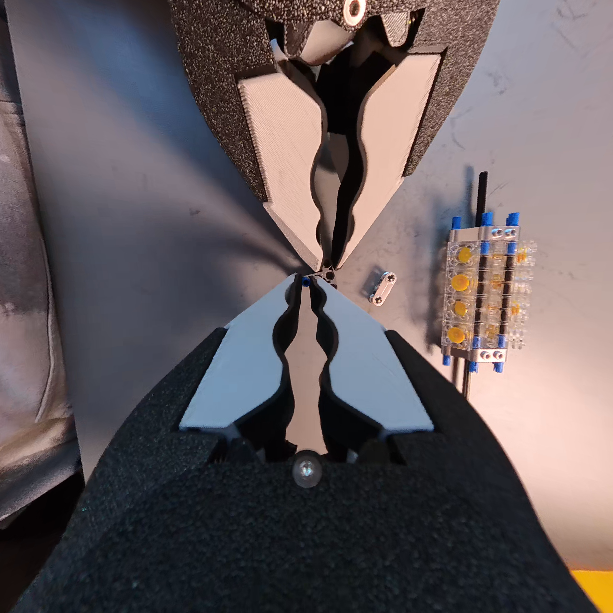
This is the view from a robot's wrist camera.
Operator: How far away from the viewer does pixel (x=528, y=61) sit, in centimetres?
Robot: approx. 15.8cm
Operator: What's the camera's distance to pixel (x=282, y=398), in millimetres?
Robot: approx. 71mm
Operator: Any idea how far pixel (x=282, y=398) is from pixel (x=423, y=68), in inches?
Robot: approx. 4.4in
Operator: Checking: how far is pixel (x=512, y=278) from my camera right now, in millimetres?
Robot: approx. 152mm
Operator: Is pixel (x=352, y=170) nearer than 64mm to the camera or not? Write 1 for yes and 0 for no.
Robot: 0
